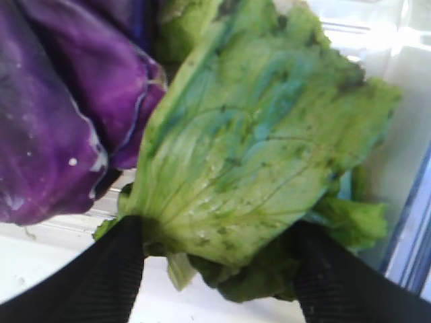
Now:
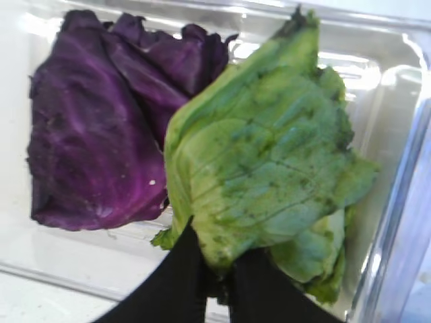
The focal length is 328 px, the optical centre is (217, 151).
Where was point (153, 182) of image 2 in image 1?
[74, 161]
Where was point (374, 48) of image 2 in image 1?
out of view
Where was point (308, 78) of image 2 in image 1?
moved
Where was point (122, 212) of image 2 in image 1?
[36, 204]
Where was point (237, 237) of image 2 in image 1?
moved
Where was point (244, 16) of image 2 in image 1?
out of view
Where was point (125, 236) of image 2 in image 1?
[61, 228]
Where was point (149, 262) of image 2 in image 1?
hidden
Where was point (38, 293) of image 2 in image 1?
out of view
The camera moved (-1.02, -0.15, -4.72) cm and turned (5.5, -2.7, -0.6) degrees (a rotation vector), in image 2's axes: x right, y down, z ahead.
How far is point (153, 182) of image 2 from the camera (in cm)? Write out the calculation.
In image 1: (74, 161)
Lens distortion: small
Without the rotation = (74, 161) rotated by (-5.5, 2.7, 0.6) degrees = (91, 191)
Disparity in x = 91 − 153 = -62 px
Pixels from centre = 91 − 217 = -126 px
Depth = (focal length × move right − pixels from centre × move ahead) / disparity = (328 × (-1.02) − (-126) × (-4.72)) / (-62) = (-334.56 − 594.72) / (-62) = -929.28 / (-62) = 15.0 cm
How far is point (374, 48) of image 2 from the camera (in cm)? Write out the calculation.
In image 1: out of view, so can't triangulate
Depth ≈ 16.0 cm
